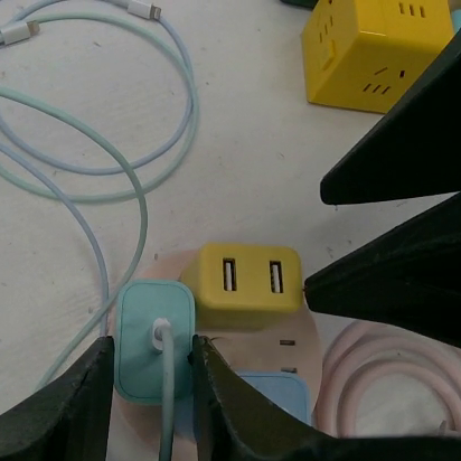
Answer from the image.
Follow the gripper's pointing line: does it get within 4.9 centimeters of the yellow cube @ 373,57? (Y/N) -> N.
how far do the fingers have to go forward to get to the yellow cube @ 373,57
I need it in cm. -> 16.2
